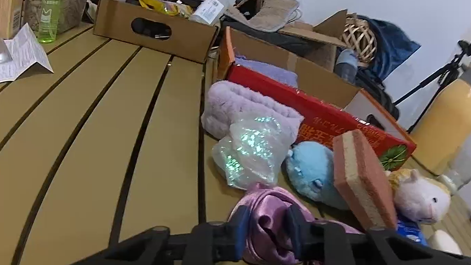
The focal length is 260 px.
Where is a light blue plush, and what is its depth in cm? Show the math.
Position in the image: (309, 163)
Edge pixels: (303, 141), (321, 201)
Apparent size = √((321 − 303)² + (201 − 141)²) = 63 px
Real size ≈ 6.4 cm
Depth = focal length × real size ÷ apparent size = 260 × 6.4 ÷ 63 = 26.4 cm
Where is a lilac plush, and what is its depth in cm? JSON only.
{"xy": [228, 99], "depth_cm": 23.5}
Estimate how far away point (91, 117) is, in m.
0.198
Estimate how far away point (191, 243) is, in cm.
8.4
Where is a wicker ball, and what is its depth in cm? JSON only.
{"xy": [360, 38], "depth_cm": 90.9}
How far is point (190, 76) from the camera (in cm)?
36.1
